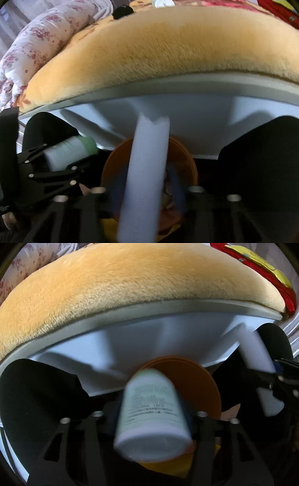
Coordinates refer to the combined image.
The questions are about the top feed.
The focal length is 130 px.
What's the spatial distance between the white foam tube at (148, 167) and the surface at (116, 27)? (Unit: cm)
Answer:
15.8cm
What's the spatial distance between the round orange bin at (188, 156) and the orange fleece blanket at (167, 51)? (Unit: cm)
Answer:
22.0cm
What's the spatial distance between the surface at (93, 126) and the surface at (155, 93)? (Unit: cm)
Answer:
26.3cm
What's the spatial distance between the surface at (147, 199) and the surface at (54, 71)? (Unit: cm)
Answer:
24.5cm
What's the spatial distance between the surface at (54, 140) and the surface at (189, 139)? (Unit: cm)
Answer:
31.4cm
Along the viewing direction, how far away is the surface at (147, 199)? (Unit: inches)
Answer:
3.6in
